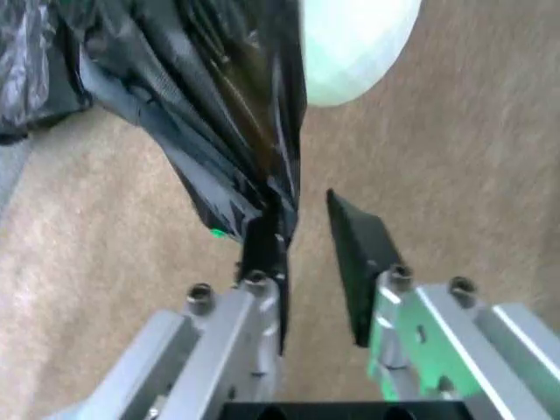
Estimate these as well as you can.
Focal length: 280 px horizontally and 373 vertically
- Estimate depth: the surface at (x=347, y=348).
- 41.1cm or so.
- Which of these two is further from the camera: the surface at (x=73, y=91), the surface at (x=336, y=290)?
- The surface at (x=73, y=91) is further.
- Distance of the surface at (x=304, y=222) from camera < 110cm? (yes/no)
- yes
